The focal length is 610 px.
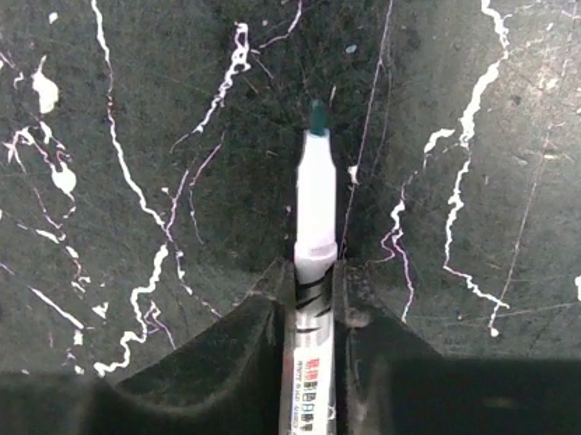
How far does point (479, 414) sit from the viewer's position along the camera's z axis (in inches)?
1.26

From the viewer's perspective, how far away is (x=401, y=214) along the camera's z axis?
139 mm

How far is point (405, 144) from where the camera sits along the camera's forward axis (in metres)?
0.129

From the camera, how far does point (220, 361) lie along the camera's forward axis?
84 millimetres

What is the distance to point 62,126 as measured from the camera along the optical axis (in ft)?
0.462

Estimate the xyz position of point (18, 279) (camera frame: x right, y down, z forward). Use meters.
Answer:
(-0.073, 0.016, 0.171)

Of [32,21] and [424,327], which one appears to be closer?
[32,21]

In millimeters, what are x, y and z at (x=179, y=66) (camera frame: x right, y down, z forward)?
(-23, -31, 128)

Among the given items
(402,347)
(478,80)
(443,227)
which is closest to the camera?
(402,347)

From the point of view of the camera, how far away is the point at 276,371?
0.090 metres

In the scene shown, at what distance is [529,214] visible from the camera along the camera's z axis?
0.133m

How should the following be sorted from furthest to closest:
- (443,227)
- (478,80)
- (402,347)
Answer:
(443,227), (478,80), (402,347)

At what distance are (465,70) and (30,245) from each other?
0.117m

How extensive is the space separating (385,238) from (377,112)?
0.107 feet

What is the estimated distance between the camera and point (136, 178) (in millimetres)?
145

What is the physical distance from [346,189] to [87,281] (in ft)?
0.250

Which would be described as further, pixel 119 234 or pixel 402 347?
pixel 119 234

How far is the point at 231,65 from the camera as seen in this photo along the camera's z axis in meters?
0.125

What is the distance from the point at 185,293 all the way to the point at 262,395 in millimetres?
92

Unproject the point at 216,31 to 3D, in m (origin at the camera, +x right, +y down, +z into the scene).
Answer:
(-0.014, -0.037, 0.122)

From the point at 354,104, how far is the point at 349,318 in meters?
0.047

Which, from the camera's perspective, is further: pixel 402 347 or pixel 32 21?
pixel 32 21

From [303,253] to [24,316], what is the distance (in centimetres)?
9.1
